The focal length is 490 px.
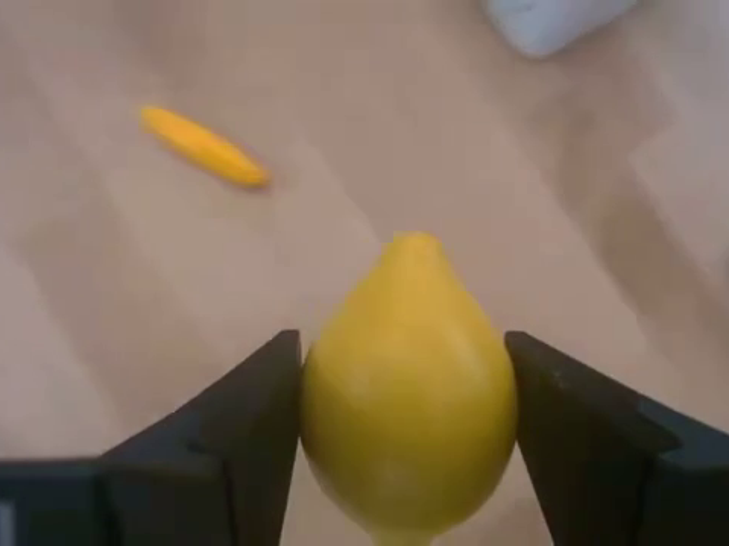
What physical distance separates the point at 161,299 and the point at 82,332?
0.124 ft

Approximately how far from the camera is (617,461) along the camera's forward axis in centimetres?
6.8

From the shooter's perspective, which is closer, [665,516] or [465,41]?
[665,516]

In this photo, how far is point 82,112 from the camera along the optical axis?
0.240 m

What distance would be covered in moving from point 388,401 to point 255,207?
0.584 feet

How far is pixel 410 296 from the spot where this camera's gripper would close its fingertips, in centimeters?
2.1

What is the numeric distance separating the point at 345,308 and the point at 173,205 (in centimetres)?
17.2

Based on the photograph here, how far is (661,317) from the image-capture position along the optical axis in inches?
10.37

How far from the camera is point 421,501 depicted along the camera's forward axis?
0.297 feet

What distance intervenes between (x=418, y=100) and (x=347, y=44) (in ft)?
0.161

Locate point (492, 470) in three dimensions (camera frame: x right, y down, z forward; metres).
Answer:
(0.024, 0.038, 0.093)

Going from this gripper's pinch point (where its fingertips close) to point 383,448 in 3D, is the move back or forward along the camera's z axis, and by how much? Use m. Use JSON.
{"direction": "back", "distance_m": 0.022}

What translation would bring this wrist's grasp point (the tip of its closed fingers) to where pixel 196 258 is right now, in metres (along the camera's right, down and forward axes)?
(-0.092, -0.025, 0.129)

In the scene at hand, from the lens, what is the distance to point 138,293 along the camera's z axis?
0.761 ft

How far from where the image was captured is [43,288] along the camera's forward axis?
0.744 feet

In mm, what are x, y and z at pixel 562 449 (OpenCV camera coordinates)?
(33, 30, 82)

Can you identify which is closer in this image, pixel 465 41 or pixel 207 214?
pixel 207 214

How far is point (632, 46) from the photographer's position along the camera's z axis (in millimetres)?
289

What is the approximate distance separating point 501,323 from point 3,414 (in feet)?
0.774

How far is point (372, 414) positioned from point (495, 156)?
0.212m

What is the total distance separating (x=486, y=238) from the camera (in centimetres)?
25.9

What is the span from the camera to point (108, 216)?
0.235 metres

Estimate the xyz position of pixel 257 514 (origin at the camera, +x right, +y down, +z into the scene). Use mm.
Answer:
(-14, 33, 66)

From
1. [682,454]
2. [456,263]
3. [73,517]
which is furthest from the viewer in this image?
[456,263]

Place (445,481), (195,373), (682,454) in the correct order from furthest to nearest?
(195,373) → (445,481) → (682,454)

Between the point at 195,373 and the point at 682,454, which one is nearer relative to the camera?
the point at 682,454

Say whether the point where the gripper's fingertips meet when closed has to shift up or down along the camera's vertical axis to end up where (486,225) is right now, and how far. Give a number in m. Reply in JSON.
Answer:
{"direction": "up", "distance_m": 0.043}
